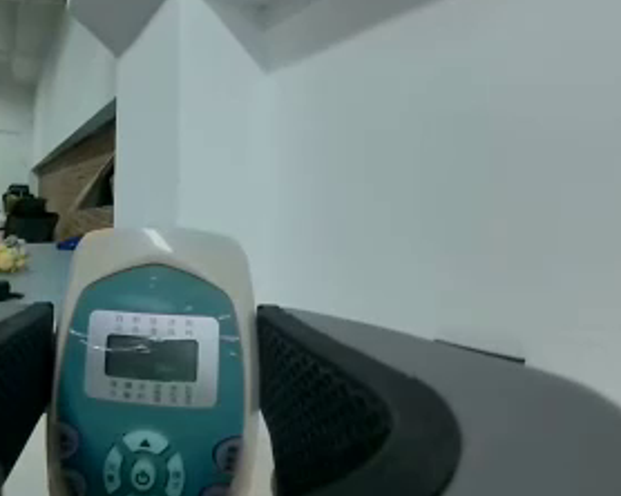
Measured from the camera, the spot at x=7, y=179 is 11.7 ft away.
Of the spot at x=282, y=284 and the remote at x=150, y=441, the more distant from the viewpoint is the spot at x=282, y=284.
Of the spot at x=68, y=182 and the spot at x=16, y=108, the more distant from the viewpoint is the spot at x=16, y=108.
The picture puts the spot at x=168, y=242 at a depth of 0.3 ft.
